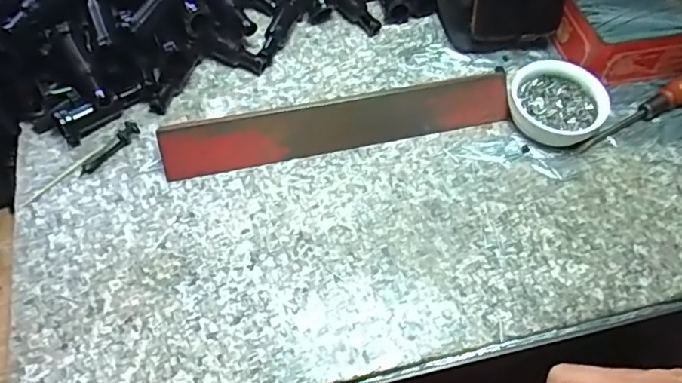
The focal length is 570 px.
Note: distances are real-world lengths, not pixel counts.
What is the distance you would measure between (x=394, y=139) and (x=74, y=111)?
0.762 ft

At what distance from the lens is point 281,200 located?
403 mm

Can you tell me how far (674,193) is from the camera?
422 millimetres

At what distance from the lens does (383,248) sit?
15.16 inches

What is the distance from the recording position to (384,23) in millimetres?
510

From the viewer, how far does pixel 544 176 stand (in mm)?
424

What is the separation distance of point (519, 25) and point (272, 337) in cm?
32.7

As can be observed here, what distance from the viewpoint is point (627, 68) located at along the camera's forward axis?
18.14 inches

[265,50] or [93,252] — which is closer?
[93,252]

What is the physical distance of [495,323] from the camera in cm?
35.8

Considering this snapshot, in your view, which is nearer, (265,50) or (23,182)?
(23,182)

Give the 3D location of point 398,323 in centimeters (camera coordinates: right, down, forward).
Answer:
(3.6, 8.2, 35.6)

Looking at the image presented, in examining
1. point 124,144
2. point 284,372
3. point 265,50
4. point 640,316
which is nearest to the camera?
point 284,372

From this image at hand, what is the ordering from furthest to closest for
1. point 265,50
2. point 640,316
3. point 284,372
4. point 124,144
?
point 265,50 > point 124,144 > point 640,316 > point 284,372

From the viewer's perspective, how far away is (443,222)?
39.9 centimetres

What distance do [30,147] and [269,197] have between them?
0.178 meters

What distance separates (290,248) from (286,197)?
0.041 m

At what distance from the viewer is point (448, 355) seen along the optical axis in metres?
0.348

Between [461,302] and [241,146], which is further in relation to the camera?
[241,146]

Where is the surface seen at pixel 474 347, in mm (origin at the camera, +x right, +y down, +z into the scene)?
(82, 97, 350)

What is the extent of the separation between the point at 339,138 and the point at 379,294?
4.99 inches

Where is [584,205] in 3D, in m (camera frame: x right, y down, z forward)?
(0.177, 0.010, 0.412)

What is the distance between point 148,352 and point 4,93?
23.8cm
